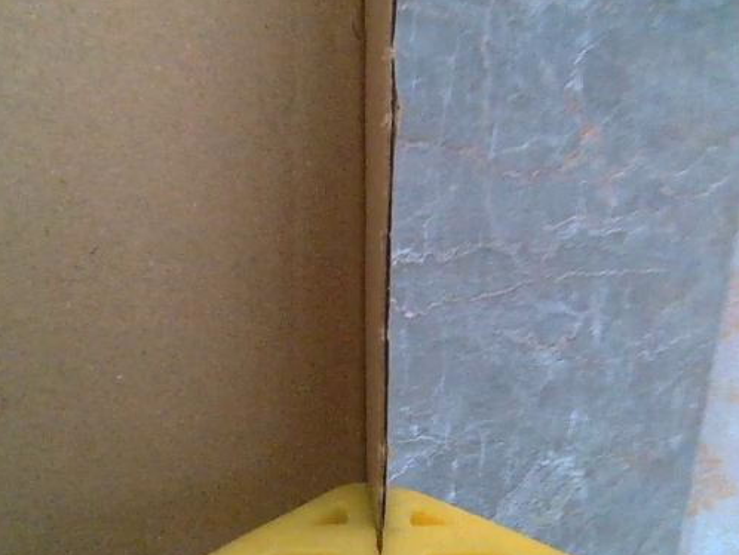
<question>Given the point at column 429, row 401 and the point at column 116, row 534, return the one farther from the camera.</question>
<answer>The point at column 429, row 401 is more distant.</answer>
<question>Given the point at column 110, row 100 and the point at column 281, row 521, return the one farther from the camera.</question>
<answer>The point at column 110, row 100 is more distant.</answer>
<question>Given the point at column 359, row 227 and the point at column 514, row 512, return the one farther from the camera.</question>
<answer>The point at column 514, row 512 is more distant.</answer>
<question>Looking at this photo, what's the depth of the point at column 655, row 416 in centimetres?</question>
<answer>Close to 30.4 centimeters.</answer>
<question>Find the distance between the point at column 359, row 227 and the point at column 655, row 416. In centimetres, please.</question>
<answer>Close to 23.4 centimeters.</answer>
